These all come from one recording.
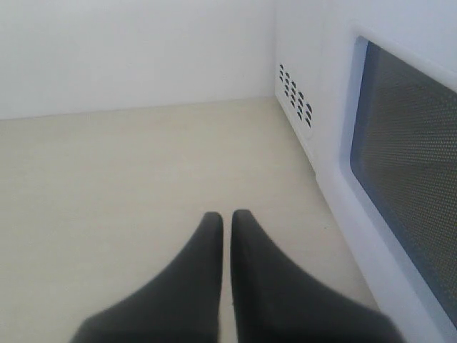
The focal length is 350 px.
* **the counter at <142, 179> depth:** 473 millimetres
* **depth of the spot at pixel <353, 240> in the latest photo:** 345 millimetres
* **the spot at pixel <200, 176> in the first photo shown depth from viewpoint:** 474 millimetres
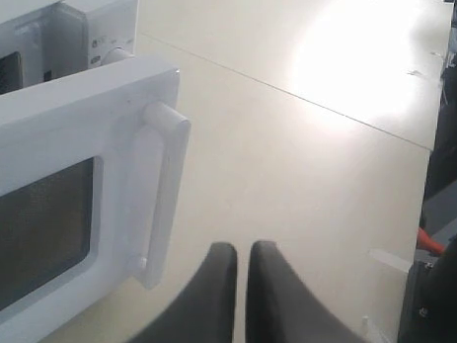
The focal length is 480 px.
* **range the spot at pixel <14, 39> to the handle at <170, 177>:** 159 millimetres
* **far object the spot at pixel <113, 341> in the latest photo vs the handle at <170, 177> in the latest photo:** the spot at pixel <113, 341> in the latest photo
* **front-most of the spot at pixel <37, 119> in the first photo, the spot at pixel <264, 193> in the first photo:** the spot at pixel <264, 193> in the first photo
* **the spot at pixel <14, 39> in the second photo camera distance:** 384 millimetres
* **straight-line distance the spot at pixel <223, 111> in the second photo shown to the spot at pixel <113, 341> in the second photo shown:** 435 millimetres
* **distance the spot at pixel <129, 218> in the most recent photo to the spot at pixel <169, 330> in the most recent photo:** 368 millimetres
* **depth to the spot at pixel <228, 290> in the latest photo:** 92 millimetres
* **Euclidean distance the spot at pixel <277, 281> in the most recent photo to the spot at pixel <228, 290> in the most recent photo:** 10 millimetres
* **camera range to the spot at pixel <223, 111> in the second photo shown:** 803 millimetres
